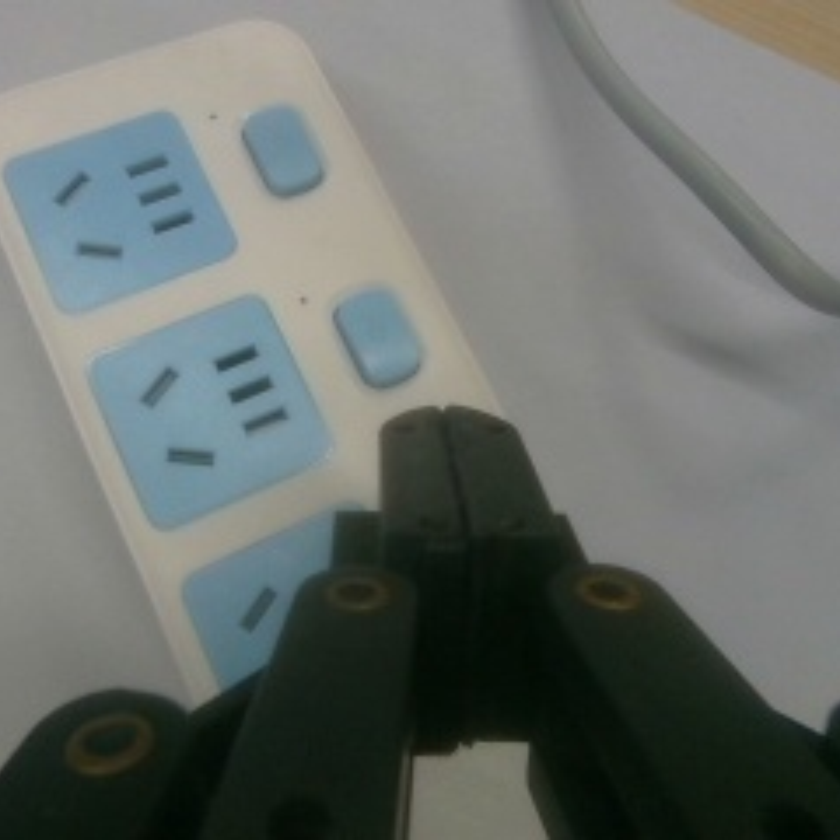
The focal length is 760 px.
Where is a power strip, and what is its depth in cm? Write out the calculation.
Location: (246, 327)
Opposite edges: (70, 411), (421, 262)
Size in pixels = sqrt((421 - 70)^2 + (411 - 262)^2) = 381 px
True size: about 6.9 cm
Distance = focal length * true size / size in pixels = 760 * 6.9 / 381 = 13.8 cm
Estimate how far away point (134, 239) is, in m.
0.139
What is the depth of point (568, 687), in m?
0.066
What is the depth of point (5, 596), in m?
0.149
